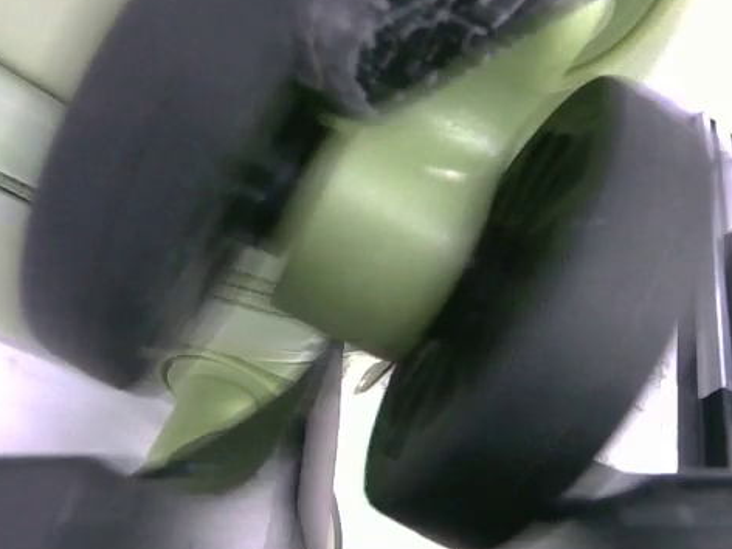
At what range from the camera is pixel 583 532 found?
1.76 inches

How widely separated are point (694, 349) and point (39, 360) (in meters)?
0.383

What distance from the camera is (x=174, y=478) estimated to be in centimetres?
6.9

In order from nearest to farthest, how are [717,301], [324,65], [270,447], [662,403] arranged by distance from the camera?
[324,65]
[270,447]
[662,403]
[717,301]

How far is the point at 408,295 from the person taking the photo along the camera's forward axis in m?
0.060

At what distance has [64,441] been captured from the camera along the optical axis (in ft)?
0.666

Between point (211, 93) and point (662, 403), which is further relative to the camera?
point (662, 403)

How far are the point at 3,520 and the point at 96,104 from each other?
0.027 meters

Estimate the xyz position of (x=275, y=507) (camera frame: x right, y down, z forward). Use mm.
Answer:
(-10, 27, 70)

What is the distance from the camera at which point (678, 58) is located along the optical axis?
61.4 centimetres

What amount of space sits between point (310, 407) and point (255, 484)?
0.034 m

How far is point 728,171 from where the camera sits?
1.903ft

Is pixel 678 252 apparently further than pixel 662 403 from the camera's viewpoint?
No

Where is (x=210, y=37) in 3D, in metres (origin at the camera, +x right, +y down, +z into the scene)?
(-0.011, -0.016, 0.042)

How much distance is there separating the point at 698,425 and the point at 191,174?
1.288ft

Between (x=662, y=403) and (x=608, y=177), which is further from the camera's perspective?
(x=662, y=403)

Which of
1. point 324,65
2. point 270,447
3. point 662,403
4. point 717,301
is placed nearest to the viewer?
point 324,65

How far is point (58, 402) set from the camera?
209 millimetres

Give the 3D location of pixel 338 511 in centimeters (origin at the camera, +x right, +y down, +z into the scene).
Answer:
(-1.0, 8.9, 23.0)

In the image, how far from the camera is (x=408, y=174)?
0.057 metres

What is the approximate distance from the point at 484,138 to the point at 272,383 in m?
0.119

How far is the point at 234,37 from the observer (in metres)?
0.042

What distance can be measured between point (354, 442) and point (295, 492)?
170 millimetres
